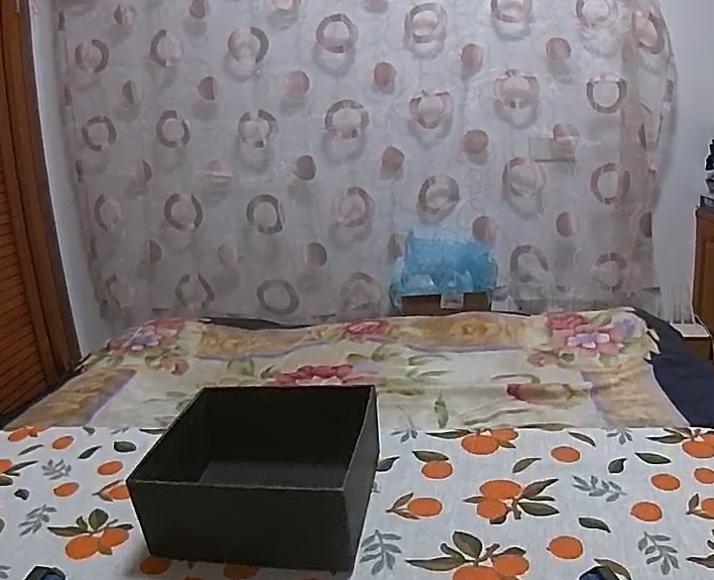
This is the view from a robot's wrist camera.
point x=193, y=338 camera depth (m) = 1.55
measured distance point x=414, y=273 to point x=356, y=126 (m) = 0.57
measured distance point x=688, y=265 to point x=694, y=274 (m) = 0.04
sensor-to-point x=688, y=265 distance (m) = 2.13
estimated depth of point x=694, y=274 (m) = 2.13
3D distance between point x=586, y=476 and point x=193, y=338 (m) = 1.30
